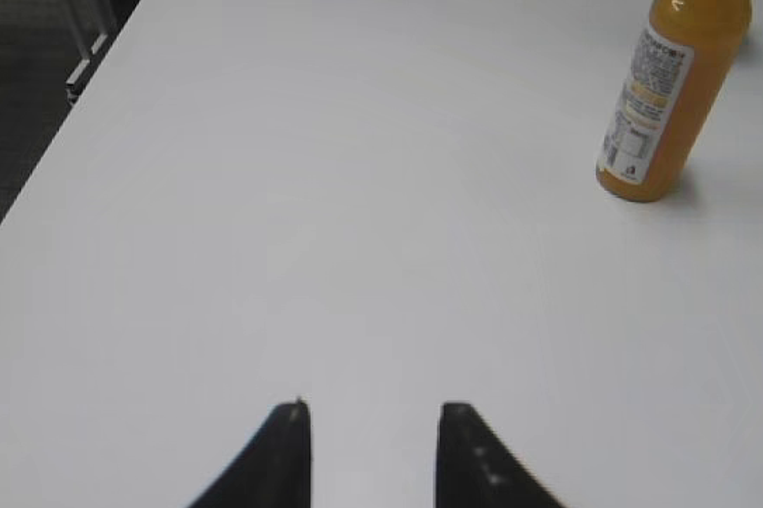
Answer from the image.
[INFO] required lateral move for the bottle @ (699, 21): right
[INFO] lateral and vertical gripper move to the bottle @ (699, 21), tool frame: right by 18 centimeters / up by 7 centimeters
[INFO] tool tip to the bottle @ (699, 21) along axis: 30 centimeters
